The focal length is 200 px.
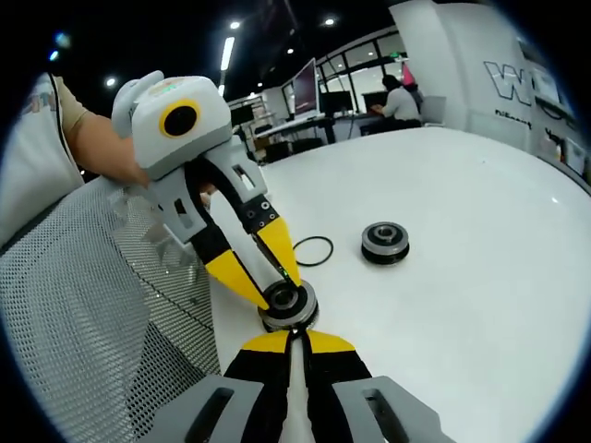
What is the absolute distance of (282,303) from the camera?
12.4 cm

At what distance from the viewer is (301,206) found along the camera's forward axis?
27.7cm

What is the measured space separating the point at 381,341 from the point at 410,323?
23 mm

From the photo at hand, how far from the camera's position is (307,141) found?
7.618 feet

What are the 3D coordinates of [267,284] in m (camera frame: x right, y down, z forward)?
(-0.027, 0.045, 0.167)

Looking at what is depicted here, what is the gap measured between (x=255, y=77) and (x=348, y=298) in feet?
15.009

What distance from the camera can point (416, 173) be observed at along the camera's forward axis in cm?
28.5

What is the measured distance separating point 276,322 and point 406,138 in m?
0.677

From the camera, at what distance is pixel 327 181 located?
335 mm

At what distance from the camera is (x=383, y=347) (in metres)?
0.097

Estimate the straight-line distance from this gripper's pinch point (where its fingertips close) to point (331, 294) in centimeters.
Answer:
3.1

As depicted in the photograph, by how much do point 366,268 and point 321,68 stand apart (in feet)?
14.392

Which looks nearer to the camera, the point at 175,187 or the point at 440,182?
the point at 175,187

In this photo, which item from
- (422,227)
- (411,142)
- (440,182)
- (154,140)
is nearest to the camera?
(154,140)

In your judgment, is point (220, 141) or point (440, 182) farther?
point (440, 182)

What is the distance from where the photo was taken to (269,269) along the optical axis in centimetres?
18.5

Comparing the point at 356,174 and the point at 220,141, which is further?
the point at 356,174

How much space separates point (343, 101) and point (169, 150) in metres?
2.608

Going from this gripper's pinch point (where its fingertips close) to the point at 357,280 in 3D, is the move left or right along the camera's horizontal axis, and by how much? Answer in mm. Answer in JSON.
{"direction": "right", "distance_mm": 44}

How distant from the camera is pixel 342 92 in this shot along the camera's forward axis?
1.976m

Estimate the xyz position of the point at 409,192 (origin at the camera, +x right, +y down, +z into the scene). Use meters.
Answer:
(0.156, -0.058, 0.238)

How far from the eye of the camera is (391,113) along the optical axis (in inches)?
62.18

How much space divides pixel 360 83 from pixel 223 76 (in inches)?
100.16

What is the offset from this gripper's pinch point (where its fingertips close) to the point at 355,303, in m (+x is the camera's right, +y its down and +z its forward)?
(0.037, -0.012, 0.005)

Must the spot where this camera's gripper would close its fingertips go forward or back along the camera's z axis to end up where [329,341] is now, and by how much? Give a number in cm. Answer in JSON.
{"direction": "back", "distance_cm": 4.0}

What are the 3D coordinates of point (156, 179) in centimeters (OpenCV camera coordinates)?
(-10.7, -4.1, 11.5)

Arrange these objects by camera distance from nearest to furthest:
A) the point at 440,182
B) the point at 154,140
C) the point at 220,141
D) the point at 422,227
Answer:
1. the point at 154,140
2. the point at 220,141
3. the point at 422,227
4. the point at 440,182
